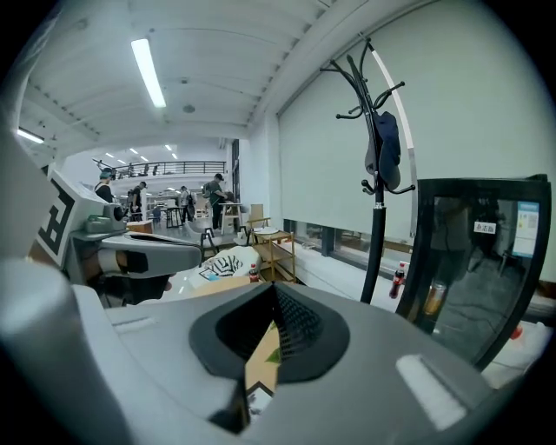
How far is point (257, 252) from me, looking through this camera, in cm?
Somewhere near 150.4 cm.
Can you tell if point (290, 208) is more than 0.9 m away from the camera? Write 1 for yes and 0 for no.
1
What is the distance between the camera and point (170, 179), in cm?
It's roughly 442.1 cm from the lens.
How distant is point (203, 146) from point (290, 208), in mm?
~5360 mm
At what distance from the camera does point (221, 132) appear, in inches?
Looks like 98.6 in.
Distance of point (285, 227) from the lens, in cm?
It's about 214.2 cm away.
